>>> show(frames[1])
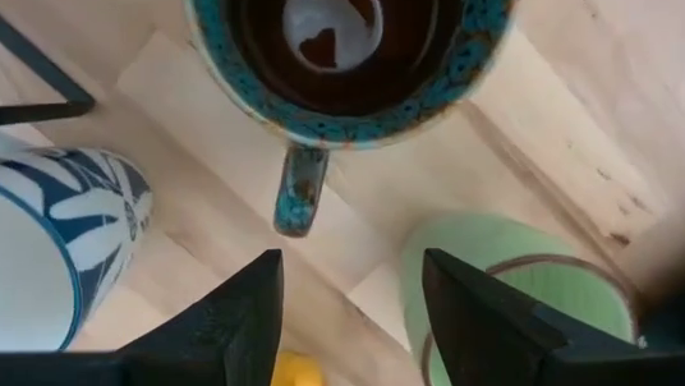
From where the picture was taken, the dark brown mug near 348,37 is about two hundred twenty-two millimetres away.
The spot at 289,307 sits two hundred sixty-eight millimetres from the camera.
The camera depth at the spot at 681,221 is two hundred seventy-two millimetres.
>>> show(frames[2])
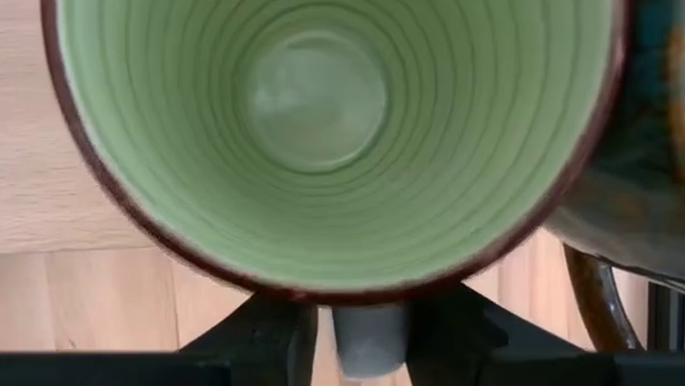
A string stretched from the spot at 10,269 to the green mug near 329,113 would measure three hundred three millimetres.
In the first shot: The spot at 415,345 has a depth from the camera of one hundred seventy-four millimetres.
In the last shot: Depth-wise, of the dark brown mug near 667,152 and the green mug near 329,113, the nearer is the dark brown mug.
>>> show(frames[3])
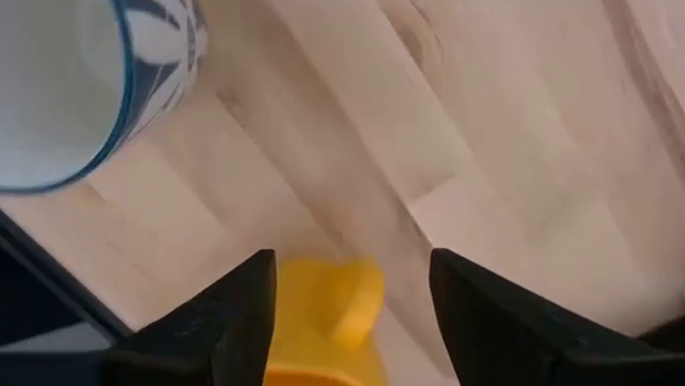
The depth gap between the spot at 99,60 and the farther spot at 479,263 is one hundred forty-four millimetres.
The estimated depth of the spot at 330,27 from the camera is one hundred ninety-eight millimetres.
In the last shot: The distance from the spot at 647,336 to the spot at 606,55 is one hundred seventy-eight millimetres.
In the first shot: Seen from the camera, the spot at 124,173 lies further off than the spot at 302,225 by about sixty-one millimetres.
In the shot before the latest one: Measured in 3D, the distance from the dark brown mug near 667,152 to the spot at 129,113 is eighty-seven millimetres.
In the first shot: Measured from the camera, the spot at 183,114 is two hundred thirty-two millimetres away.
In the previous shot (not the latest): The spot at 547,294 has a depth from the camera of three hundred forty-five millimetres.
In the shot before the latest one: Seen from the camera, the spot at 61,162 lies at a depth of one hundred fifty-seven millimetres.
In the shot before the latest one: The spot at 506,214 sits sixty-seven millimetres from the camera.
